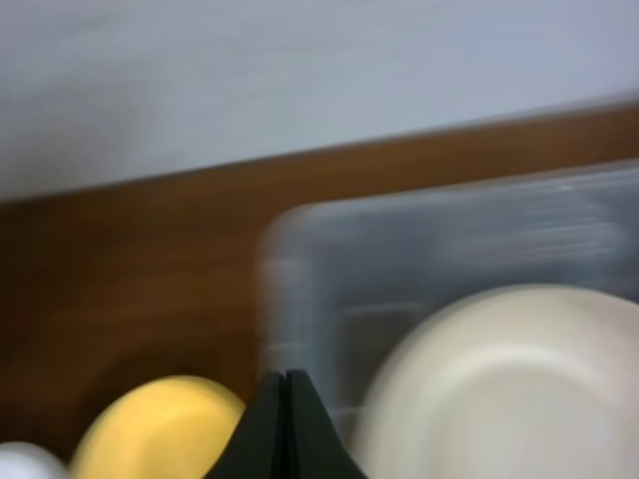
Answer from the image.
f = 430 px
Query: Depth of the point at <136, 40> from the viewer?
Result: 31cm
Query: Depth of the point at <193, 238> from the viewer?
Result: 40cm
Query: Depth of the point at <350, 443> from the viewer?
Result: 30cm
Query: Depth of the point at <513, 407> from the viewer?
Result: 27cm
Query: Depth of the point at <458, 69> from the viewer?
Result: 36cm
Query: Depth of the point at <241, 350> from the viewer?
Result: 34cm
